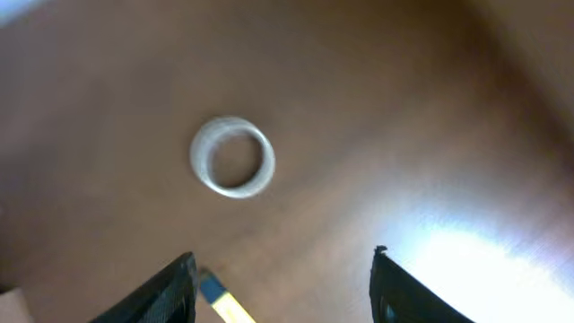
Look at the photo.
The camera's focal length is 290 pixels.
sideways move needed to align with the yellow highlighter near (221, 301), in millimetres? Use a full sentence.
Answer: The left-right offset of the yellow highlighter near (221, 301) with respect to the end effector is 78 mm left.
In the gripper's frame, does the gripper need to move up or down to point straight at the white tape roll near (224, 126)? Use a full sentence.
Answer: To aim directly at the white tape roll near (224, 126), the end effector must shift, in its own frame, down.
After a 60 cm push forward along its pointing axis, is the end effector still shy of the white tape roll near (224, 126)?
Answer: no
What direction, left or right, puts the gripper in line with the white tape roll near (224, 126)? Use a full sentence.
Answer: For alignment with the white tape roll near (224, 126), the direction of travel is left.
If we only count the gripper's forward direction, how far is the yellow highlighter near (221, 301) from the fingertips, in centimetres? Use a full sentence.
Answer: For the fingertips to be even with the yellow highlighter near (221, 301), the arm must advance 18.0 cm.
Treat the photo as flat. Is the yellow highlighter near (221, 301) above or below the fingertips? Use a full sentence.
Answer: The yellow highlighter near (221, 301) appears below the fingertips in the photo.
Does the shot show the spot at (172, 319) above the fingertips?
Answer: No.
